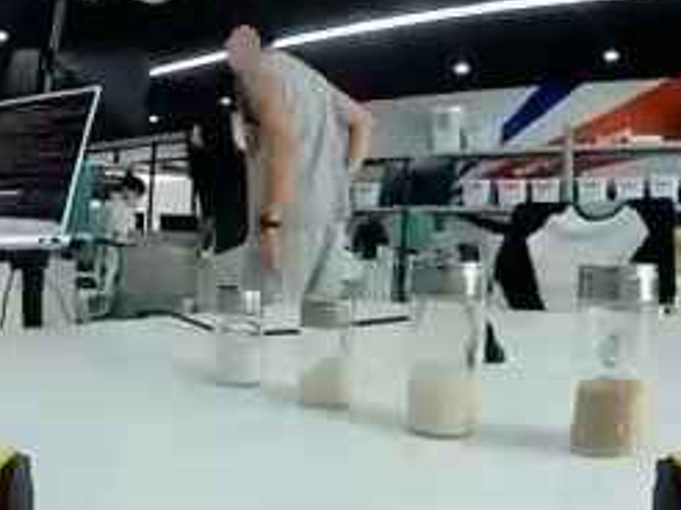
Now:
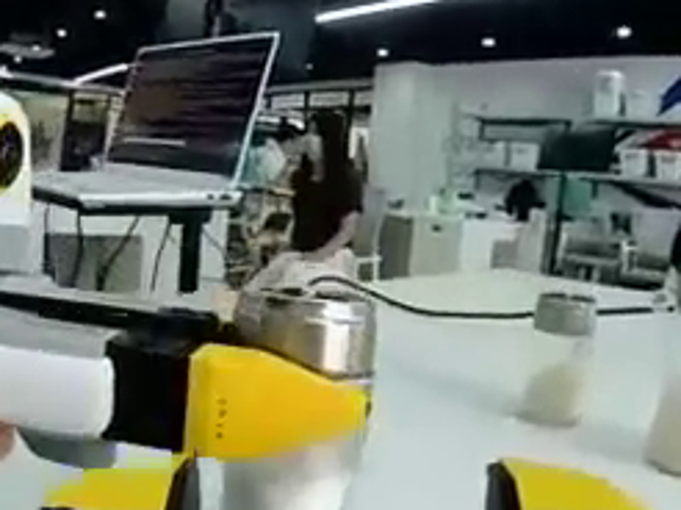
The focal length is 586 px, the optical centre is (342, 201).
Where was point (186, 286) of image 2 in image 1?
[30, 323]
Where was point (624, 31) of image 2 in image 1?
[462, 67]
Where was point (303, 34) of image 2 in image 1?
[140, 87]
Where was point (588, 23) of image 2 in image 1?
[426, 62]
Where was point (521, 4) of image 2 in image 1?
[359, 47]
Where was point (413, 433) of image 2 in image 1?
[202, 418]
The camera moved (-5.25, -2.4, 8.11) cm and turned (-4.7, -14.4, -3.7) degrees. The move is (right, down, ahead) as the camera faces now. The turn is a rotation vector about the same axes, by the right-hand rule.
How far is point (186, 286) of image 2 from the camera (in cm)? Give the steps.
Match in image 1: (30, 323)
Lens distortion: too large to triangulate
Depth by eye: about 95.4 cm
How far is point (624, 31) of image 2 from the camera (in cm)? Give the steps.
Match in image 1: (462, 67)
Lens distortion: too large to triangulate
Depth by eye: about 500.4 cm
